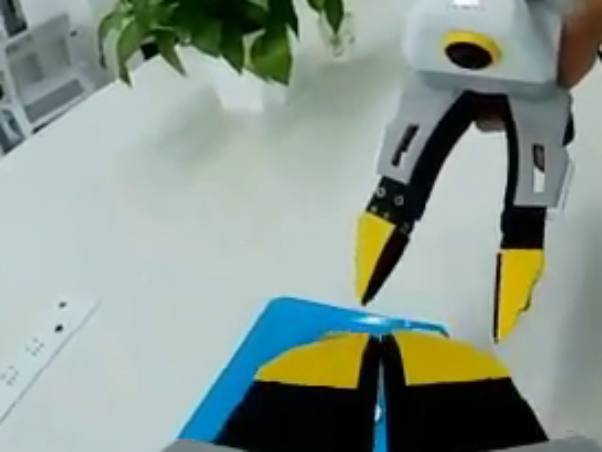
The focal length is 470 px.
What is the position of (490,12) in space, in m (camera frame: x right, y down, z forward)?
(0.079, -0.089, 0.169)

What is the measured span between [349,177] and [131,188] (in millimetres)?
306

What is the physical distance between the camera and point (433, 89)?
0.792ft

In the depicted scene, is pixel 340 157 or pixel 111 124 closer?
pixel 340 157

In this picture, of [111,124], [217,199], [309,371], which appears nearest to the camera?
[309,371]

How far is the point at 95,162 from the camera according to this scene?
715 millimetres

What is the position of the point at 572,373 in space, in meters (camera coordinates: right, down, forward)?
(0.169, 0.107, 0.259)

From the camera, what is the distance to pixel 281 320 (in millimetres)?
316

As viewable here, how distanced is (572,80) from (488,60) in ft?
0.262

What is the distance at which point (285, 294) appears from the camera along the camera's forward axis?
39.6 cm

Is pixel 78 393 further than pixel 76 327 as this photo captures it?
No

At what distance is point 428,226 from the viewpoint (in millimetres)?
415

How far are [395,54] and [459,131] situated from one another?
605 mm

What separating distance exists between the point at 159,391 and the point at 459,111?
296mm

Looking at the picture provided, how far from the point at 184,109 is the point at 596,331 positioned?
0.733 metres

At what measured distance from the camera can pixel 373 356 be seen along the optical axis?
115 millimetres

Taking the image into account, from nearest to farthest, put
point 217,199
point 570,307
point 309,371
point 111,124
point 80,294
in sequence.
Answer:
point 309,371, point 570,307, point 80,294, point 217,199, point 111,124

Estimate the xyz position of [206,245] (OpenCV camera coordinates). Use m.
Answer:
(-0.097, 0.023, 0.474)

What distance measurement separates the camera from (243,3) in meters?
0.551

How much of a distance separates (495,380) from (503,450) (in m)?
0.025

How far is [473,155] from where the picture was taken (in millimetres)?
481

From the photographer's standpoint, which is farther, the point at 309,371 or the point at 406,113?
the point at 406,113

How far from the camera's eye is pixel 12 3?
4.051 meters
